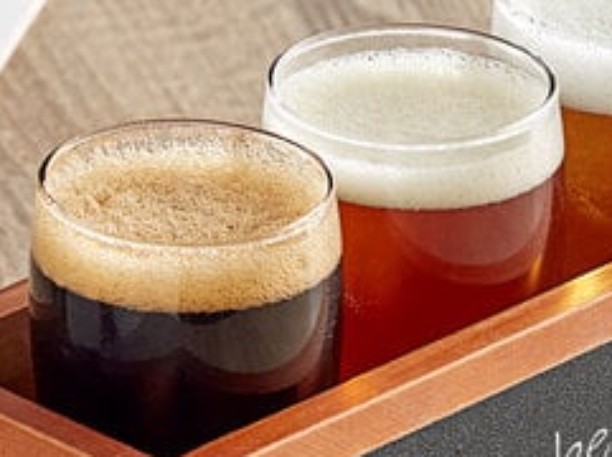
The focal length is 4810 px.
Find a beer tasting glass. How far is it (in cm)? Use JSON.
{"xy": [425, 173], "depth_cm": 96.5}
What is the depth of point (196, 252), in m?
0.923
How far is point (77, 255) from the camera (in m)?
0.928
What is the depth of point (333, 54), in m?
1.003
